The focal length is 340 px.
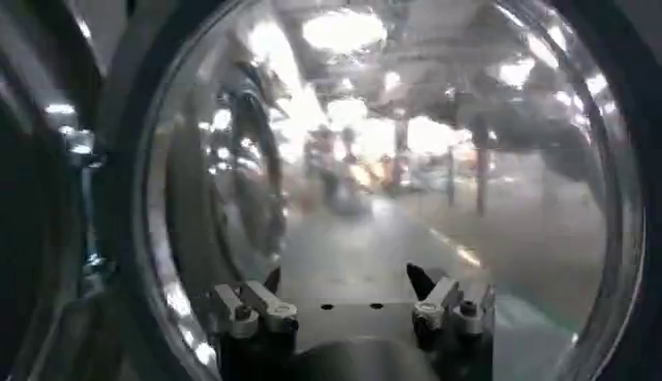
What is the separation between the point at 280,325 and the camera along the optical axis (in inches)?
5.12

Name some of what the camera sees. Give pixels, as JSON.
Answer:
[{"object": "bulging glass", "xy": [394, 155]}]
